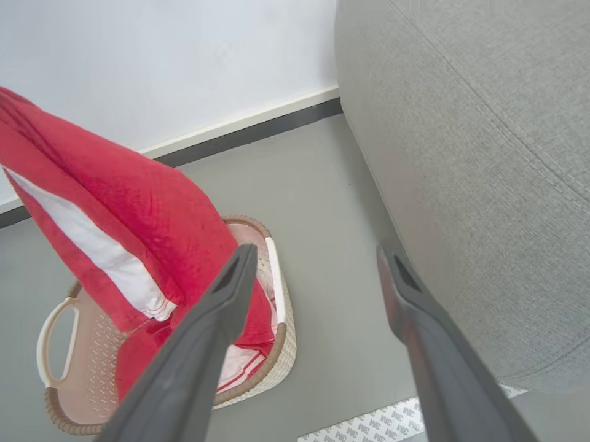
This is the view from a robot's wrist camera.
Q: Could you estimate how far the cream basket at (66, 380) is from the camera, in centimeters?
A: Approx. 39.1 cm.
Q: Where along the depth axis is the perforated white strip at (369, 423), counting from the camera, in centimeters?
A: Approx. 37.7 cm.
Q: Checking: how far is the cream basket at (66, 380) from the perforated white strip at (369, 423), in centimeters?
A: Approx. 39.6 cm.
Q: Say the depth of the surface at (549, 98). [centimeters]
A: Approx. 18.0 cm.
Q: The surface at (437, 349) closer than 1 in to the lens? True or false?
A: False.
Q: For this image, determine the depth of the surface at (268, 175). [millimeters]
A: Approx. 685 mm.
